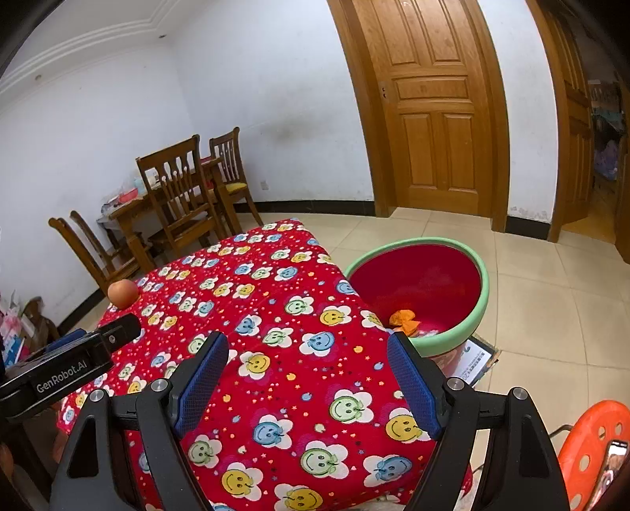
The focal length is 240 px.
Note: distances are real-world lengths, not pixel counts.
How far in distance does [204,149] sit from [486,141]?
9.131 feet

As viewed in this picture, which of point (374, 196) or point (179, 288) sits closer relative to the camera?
point (179, 288)

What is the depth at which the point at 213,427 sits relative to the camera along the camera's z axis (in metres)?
0.181

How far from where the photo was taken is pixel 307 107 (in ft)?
5.298

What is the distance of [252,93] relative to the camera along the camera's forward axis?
5.807 ft

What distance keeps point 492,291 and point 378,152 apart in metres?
1.159

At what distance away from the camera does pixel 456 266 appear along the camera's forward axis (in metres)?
0.394

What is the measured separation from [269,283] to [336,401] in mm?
227

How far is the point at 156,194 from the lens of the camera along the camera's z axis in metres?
1.097

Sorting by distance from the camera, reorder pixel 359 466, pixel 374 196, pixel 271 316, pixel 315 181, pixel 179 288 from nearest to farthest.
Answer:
pixel 359 466, pixel 271 316, pixel 179 288, pixel 374 196, pixel 315 181

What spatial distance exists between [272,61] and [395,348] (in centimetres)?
217.0

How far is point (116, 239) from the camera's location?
1863mm

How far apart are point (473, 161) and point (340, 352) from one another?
172.0 centimetres

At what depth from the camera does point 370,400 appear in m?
0.182

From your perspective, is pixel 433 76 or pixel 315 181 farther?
pixel 315 181

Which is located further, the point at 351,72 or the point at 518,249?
the point at 351,72

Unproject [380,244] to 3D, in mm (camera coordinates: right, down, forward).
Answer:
(408, -74, 1503)

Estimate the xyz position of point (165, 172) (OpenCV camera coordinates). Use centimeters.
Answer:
(-79.3, -45.7, 108.2)

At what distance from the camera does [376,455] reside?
0.136 meters

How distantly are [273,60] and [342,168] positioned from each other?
3.606ft

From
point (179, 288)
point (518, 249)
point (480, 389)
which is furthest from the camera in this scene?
point (518, 249)

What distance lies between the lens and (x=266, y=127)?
1907mm

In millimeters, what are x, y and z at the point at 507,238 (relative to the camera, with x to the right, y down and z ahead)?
(1230, -127, 1208)
